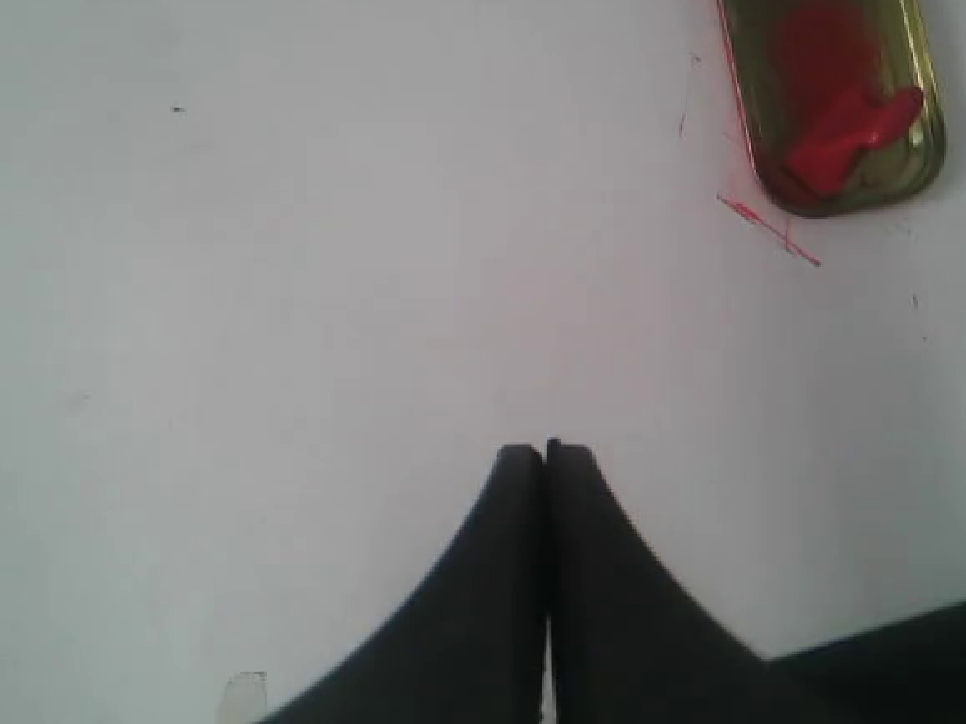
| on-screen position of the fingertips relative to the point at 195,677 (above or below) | above |
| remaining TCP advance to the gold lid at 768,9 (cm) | 25.6 |
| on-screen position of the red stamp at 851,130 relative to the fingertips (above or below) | above |
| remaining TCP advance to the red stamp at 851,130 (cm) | 20.9 |
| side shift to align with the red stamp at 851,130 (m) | right 0.118 |
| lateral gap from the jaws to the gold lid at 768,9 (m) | right 0.095 |
